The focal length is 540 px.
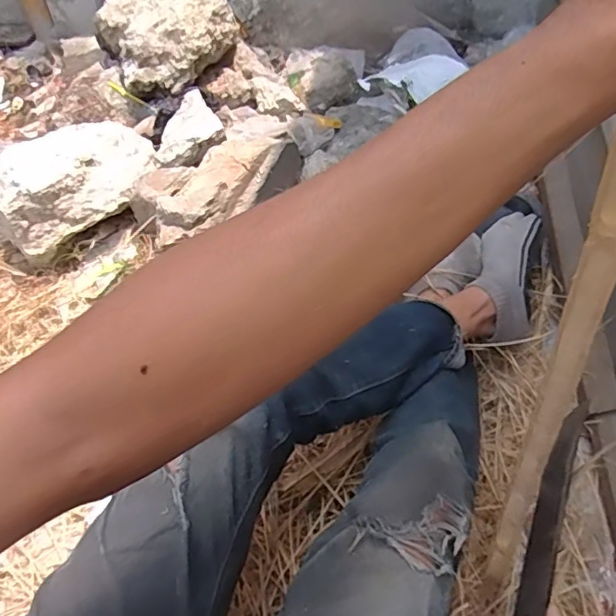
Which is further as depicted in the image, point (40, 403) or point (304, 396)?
point (304, 396)

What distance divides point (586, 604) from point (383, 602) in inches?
14.10

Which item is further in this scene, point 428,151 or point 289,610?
point 289,610

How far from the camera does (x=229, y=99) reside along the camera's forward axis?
1.415m

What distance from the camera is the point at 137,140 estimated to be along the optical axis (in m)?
1.251

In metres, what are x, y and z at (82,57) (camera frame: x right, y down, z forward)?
(-0.654, -0.725, 1.538)

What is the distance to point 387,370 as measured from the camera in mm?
690

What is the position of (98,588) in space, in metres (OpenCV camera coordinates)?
(-0.183, 0.244, 0.476)

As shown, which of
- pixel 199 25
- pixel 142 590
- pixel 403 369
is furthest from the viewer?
pixel 199 25

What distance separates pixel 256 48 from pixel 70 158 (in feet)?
2.316

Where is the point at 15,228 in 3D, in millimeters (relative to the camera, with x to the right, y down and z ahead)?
(-571, -156, 1042)

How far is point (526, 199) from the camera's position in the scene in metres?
0.998

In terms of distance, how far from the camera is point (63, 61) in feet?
5.120

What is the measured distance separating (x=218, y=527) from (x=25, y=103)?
1.483 m

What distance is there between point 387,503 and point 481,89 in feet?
1.448

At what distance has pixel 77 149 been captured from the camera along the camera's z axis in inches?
45.03

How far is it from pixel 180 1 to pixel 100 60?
1.165 ft

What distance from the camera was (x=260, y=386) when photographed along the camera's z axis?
24.0 centimetres

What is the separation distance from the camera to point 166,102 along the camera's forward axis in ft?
4.437

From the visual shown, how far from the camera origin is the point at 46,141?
44.83 inches

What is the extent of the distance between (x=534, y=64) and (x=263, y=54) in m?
1.494

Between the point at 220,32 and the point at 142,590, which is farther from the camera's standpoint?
the point at 220,32

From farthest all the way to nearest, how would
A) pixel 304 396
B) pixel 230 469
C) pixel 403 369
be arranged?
pixel 403 369
pixel 304 396
pixel 230 469
